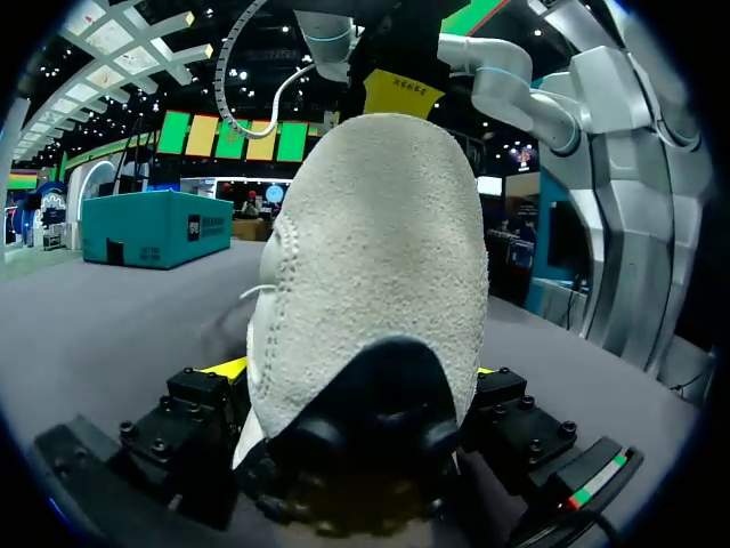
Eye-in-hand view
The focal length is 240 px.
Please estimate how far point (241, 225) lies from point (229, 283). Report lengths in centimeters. 300.4
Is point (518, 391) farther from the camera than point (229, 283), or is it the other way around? point (229, 283)
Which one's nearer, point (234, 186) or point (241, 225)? point (241, 225)
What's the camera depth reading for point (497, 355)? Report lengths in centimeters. 18.6
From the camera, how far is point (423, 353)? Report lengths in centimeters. 5.0
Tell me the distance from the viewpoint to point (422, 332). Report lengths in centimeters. 5.2
